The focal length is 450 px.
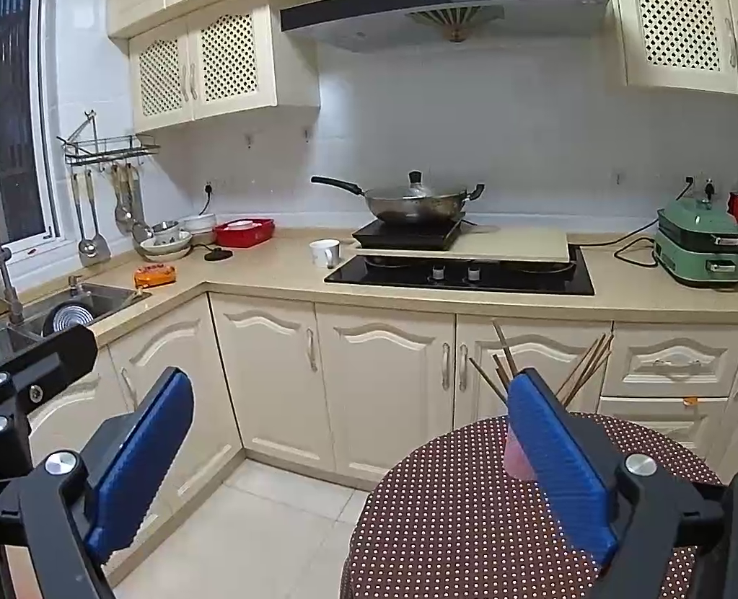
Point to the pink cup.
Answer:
(511,451)

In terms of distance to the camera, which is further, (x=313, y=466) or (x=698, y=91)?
(x=313, y=466)

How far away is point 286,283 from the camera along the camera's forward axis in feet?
4.222

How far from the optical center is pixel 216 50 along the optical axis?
133.4cm

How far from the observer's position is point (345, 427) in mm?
1376

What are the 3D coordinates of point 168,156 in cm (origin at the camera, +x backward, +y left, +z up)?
(-180.2, 91.0, 63.8)

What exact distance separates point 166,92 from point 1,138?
0.686 m

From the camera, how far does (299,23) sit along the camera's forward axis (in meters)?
1.020

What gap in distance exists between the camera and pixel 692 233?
3.054 feet

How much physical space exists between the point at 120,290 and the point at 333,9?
41.75 inches

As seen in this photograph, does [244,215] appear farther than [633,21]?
Yes

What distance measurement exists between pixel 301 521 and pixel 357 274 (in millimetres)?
844

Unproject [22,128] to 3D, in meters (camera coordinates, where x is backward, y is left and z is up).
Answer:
(-1.178, 1.276, 0.595)

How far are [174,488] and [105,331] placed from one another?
60.5 cm

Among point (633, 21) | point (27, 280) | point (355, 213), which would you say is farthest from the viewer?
point (355, 213)

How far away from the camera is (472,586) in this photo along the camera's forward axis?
44.6cm

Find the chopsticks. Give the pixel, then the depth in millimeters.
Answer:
(589, 365), 559 millimeters

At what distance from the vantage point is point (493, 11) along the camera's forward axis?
0.981 metres

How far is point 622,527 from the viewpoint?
77mm
